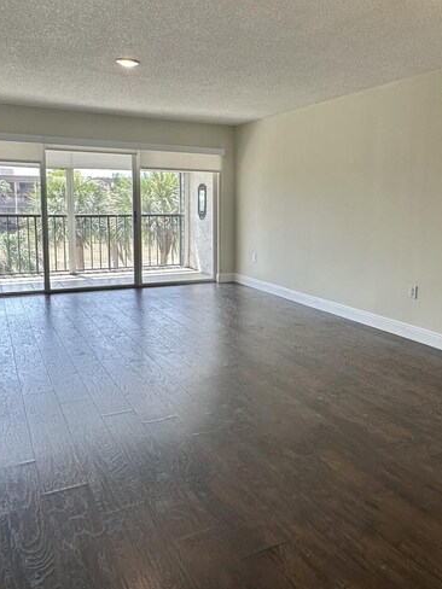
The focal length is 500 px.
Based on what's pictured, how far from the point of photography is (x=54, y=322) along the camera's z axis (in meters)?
5.46

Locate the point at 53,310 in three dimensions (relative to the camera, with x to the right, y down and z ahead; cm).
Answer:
(-190, 16, 603)

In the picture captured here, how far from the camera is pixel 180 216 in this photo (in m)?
8.69

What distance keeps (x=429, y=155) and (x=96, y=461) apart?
3.61 metres

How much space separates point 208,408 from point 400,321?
246 cm

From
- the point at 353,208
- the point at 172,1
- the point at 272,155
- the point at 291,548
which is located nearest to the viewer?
the point at 291,548

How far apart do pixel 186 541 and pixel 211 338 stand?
2.81m

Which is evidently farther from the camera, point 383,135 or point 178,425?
point 383,135

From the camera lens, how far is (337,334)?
487cm

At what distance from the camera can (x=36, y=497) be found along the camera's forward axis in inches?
93.4

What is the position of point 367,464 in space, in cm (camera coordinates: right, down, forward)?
(75, 86, 251)

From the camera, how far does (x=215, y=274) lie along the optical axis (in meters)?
7.96

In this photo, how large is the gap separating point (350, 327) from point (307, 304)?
3.66 feet

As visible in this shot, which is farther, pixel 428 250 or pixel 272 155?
pixel 272 155

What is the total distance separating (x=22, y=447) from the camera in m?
2.83

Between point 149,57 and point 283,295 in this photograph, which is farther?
point 283,295

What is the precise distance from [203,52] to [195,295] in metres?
3.59

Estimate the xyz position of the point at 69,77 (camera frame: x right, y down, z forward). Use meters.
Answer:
(-1.44, -2.11, 4.86)

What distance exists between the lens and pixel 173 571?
1.87 m

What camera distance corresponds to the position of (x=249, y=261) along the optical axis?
7557 millimetres

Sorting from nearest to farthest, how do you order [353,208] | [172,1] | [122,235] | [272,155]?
[172,1], [353,208], [272,155], [122,235]

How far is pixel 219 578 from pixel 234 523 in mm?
305

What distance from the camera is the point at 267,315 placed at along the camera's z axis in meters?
5.67
